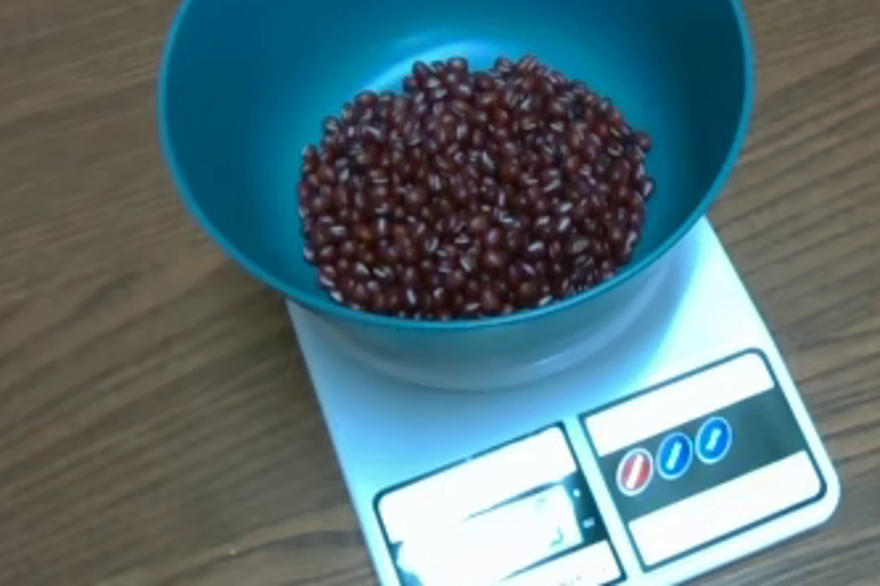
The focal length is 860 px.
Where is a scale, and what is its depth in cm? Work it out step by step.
Location: (558, 492)
Edge pixels: (353, 498), (778, 352)
Span in pixels = √((778 - 353)² + (498 - 352)²) = 449 px
True span ≈ 15.1 cm
Distance from the camera = focal length × true span / span in pixels = 860 × 15.1 / 449 = 28.9 cm
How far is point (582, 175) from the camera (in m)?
0.285
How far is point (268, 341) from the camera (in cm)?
32.4
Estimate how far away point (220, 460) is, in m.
0.308
